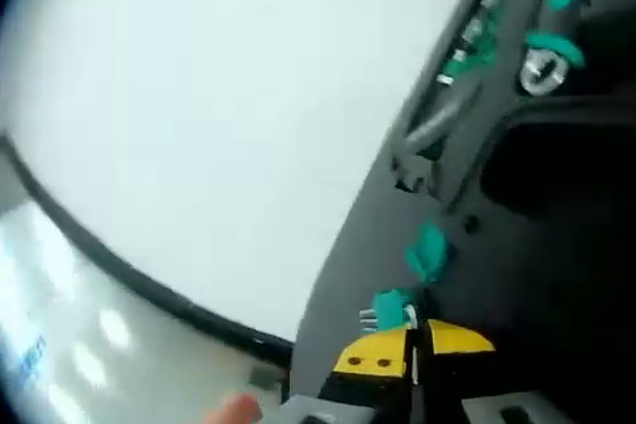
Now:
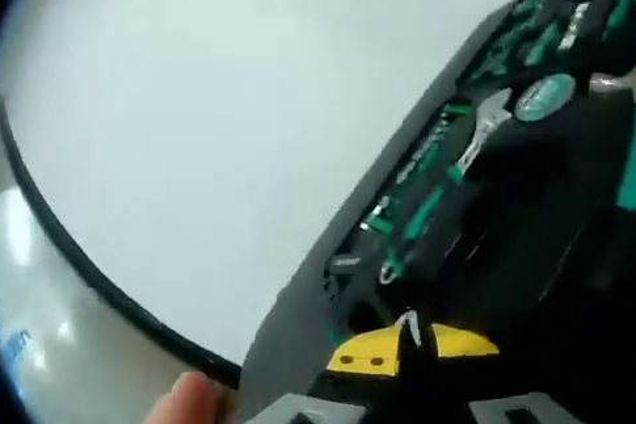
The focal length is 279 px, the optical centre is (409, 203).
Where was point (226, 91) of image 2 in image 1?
[231, 26]
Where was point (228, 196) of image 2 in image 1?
[246, 142]
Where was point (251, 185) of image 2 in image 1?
[273, 124]
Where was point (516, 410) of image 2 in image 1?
on the gripper
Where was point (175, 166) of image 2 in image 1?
[179, 123]
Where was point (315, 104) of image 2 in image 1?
[341, 19]
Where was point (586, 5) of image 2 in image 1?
out of view
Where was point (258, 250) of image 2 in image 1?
[292, 204]
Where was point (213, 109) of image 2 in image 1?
[218, 49]
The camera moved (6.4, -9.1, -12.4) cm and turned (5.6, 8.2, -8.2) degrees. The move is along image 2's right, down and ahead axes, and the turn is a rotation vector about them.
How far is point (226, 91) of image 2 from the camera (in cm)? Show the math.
In image 1: (231, 26)
Lens distortion: too large to triangulate
Estimated depth ~ 45.2 cm
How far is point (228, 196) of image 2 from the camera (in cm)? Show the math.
In image 1: (246, 142)
Lens distortion: too large to triangulate
Estimated depth ~ 49.7 cm
